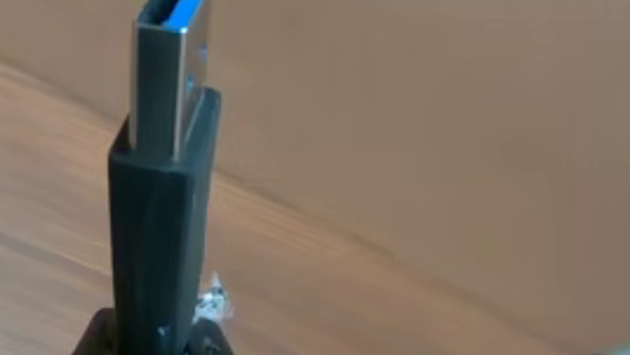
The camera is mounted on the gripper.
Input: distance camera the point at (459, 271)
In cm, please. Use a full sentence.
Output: Looking through the camera, the point at (459, 271) is about 92.8 cm away.
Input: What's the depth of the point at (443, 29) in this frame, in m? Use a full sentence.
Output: Measured from the camera, the point at (443, 29) is 0.644 m away.
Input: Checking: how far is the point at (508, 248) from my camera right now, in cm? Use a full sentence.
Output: Seen from the camera, the point at (508, 248) lies at a depth of 90.0 cm.
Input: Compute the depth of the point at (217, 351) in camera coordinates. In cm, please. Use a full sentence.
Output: From where the picture was taken, the point at (217, 351) is about 8.3 cm away.
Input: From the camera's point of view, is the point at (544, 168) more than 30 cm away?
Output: yes
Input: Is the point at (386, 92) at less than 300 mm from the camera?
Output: no
